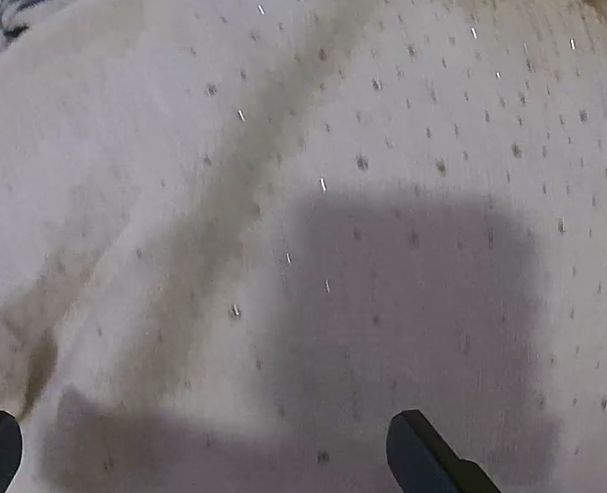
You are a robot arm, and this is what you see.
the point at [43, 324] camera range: 135 millimetres
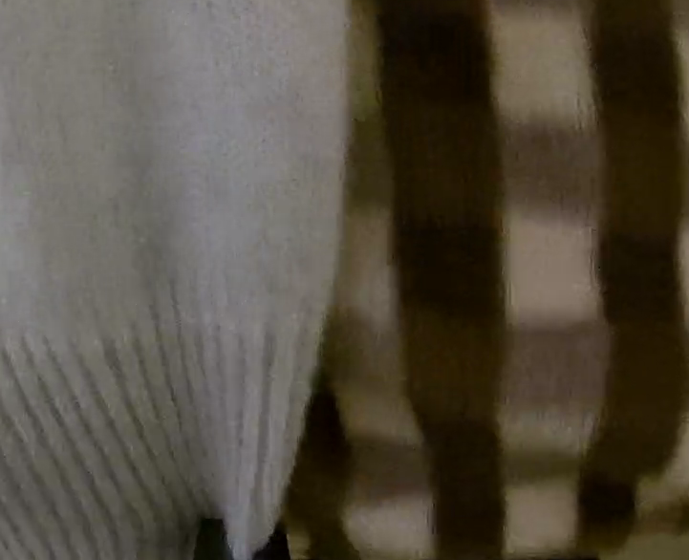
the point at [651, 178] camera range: 91 millimetres
